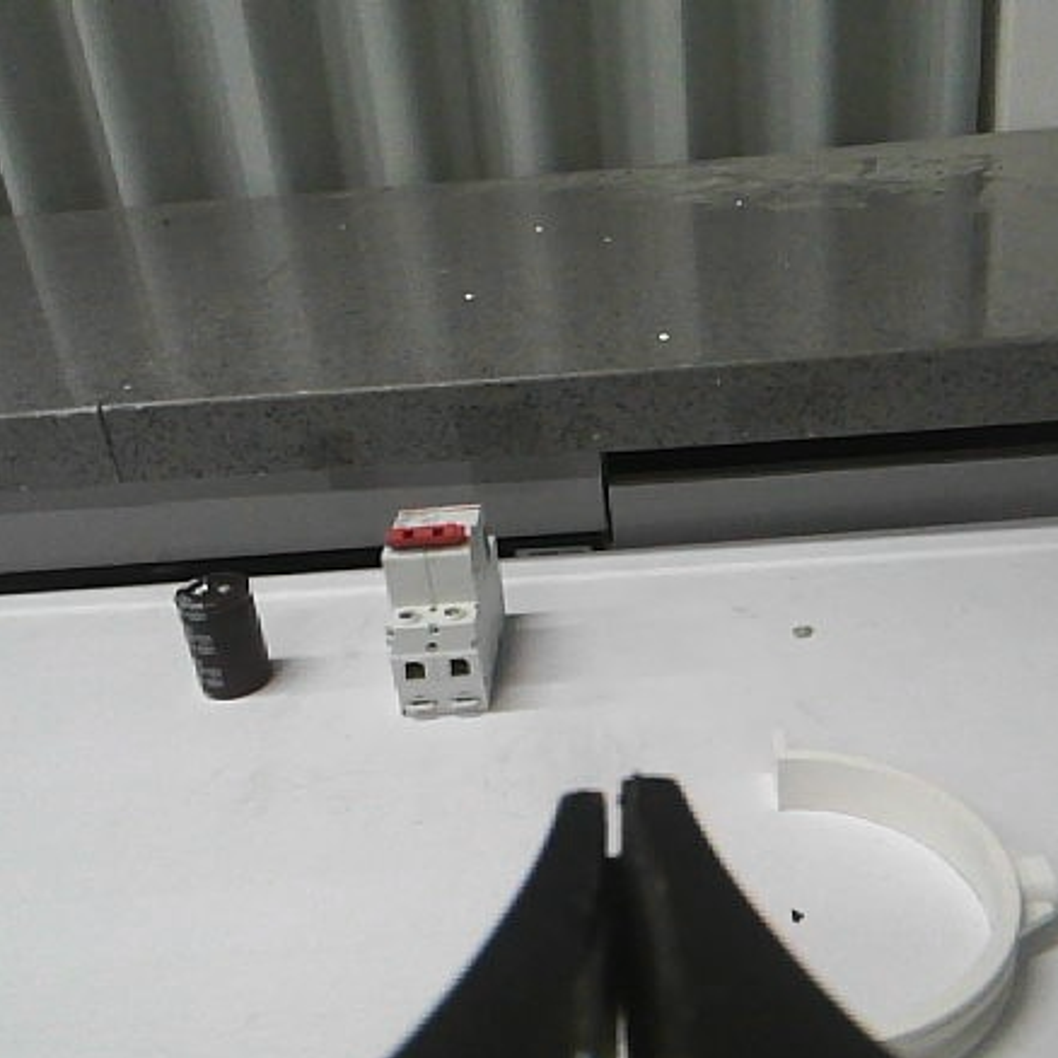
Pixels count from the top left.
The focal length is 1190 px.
Find the distance between the small dark cylinder seen at 221,636 and the camera. I need it in centimeters. Just the number.
Answer: 48.6
How much length does the small dark cylinder seen at 221,636 have in centimeters? Just the number.
Answer: 5.3
